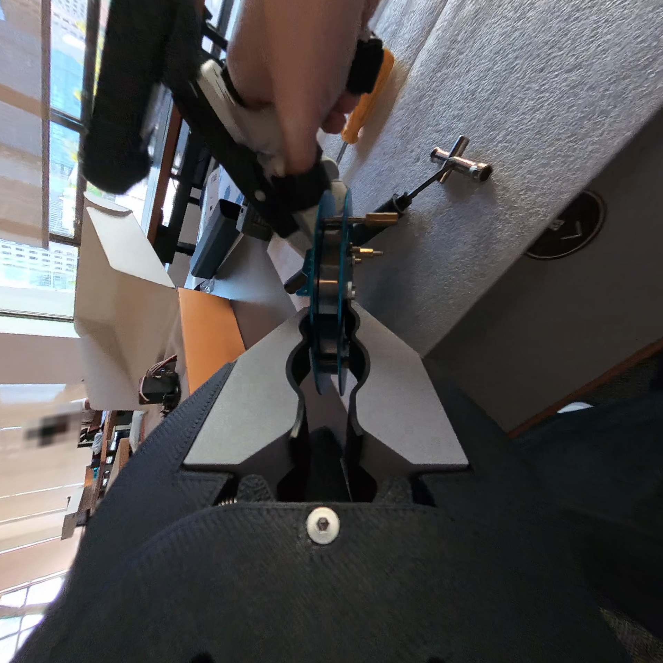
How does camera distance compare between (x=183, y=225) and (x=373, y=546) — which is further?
(x=183, y=225)

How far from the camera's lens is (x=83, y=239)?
0.590 metres

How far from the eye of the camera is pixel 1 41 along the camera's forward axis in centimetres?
207.0

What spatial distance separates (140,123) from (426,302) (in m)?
0.200

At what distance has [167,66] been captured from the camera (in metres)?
0.140

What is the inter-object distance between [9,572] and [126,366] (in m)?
7.471

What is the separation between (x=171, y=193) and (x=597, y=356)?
5.918 feet

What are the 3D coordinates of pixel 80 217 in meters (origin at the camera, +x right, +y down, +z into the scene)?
(-2.735, -1.236, 3.048)

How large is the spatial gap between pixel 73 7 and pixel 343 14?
11.877 ft

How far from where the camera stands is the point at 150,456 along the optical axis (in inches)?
2.60

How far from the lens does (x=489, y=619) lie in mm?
40

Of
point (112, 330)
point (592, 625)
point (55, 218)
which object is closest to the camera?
point (592, 625)

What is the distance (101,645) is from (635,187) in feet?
0.675

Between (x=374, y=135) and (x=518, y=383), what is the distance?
23.0 cm

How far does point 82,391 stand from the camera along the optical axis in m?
4.357

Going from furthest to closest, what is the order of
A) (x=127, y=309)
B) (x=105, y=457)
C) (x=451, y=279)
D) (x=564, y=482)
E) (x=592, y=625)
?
(x=105, y=457) > (x=127, y=309) > (x=564, y=482) > (x=451, y=279) > (x=592, y=625)

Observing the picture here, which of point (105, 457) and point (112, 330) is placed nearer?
point (112, 330)

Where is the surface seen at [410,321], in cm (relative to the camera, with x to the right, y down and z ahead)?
(5.6, -0.7, 19.4)

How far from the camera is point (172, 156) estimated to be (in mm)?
1159

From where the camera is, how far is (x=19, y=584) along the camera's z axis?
464.0 cm

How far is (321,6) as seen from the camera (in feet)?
0.388

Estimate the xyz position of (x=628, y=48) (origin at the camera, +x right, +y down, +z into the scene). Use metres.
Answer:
(0.130, -0.124, 0.122)

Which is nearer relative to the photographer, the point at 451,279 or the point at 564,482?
the point at 451,279
